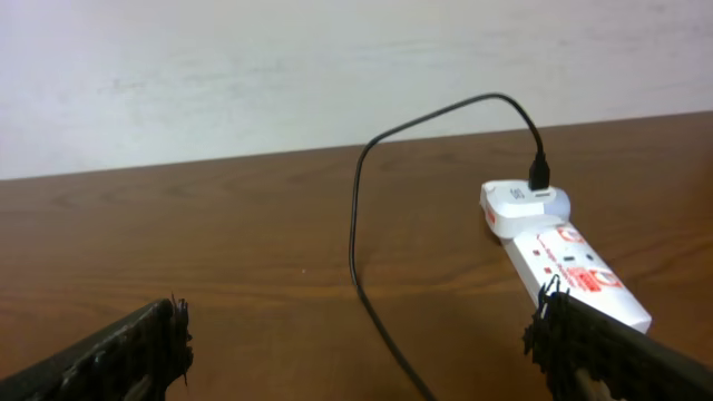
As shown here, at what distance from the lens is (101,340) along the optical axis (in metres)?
0.072

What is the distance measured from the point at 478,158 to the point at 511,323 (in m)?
0.294

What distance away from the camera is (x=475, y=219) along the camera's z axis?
40.5 cm

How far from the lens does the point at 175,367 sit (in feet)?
0.306

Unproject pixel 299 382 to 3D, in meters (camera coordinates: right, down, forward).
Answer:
(-0.040, 0.136, 0.266)

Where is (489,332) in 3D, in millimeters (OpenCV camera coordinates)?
(107, 105, 283)

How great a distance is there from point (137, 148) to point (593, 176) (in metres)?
0.712

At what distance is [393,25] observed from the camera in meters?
0.528

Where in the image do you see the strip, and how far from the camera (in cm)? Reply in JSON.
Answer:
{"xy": [568, 262], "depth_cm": 30.1}

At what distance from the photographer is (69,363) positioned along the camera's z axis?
0.064m

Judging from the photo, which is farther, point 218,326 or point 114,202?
point 114,202

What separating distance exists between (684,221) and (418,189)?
0.278m

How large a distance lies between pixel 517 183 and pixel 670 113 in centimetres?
45.1

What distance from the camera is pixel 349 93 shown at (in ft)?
1.906

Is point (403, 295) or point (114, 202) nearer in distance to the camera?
point (403, 295)

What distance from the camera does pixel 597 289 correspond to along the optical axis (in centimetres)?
27.4

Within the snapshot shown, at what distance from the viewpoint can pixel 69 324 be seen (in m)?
0.345

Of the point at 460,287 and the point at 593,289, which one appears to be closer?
the point at 593,289

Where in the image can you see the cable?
(352,241)
